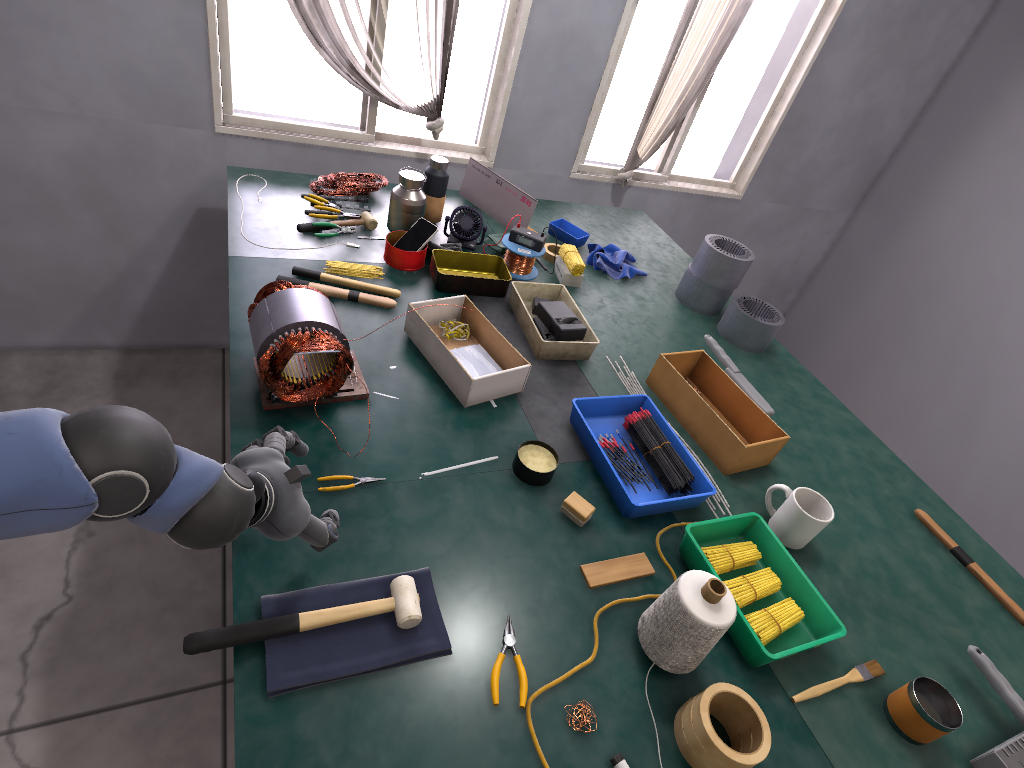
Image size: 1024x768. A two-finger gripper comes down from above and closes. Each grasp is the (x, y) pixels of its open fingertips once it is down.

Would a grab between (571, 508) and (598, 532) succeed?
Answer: No

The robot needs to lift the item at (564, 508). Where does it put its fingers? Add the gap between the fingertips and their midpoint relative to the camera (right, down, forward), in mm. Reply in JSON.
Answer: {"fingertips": [[558, 497], [594, 525]], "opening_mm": 80, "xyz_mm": [114, 227, 1018]}

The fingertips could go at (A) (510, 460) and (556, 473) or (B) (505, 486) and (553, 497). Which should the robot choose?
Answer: A

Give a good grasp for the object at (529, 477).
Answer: [[511, 457], [555, 476]]

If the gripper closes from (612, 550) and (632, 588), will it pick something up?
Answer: Yes

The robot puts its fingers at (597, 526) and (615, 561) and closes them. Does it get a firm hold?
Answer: No

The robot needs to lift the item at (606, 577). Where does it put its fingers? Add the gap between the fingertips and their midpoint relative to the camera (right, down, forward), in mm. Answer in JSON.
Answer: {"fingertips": [[605, 552], [630, 589]], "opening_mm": 72, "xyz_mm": [176, 311, 952]}

